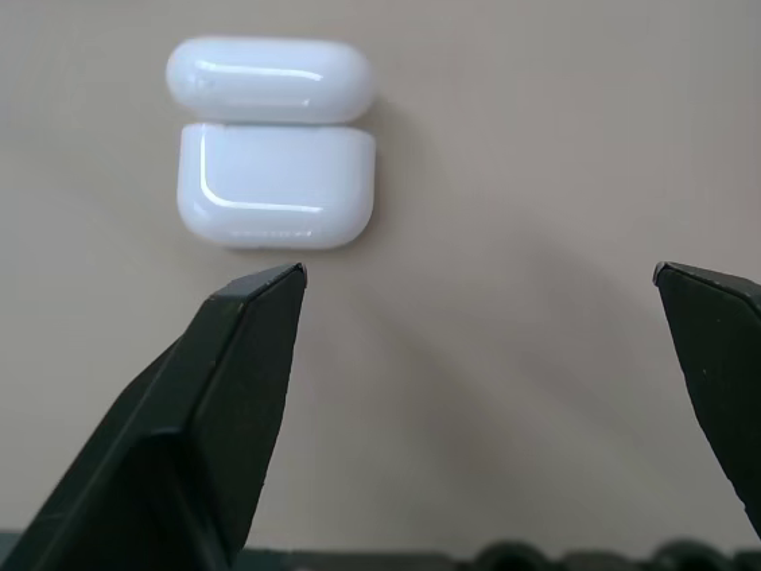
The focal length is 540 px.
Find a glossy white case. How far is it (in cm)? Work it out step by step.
Location: (256, 186)
Edges: (178, 184), (373, 189)
Apparent size = sqrt((373 - 178)^2 + (189 - 184)^2) = 195 px
Actual size ≈ 4.6 cm
Depth = focal length * actual size / apparent size = 540 * 4.6 / 195 = 12.7 cm
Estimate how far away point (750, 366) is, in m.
0.073
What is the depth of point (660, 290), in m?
0.100
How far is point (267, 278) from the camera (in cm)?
8.7
